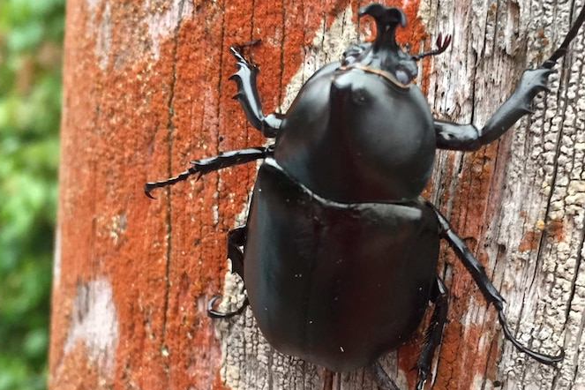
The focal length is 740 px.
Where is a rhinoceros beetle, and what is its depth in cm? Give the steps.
Position in the image: (360, 209)
Edges: (325, 364), (402, 15)
Size in the image = sqrt((402 - 325)^2 + (364 - 15)^2) = 357 px
Physical size ≈ 4.9 cm
Distance from the camera = focal length * physical size / size in the image = 740 * 4.9 / 357 = 10.2 cm
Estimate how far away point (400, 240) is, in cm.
10.1
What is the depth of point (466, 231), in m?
0.104
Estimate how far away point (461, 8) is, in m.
0.101
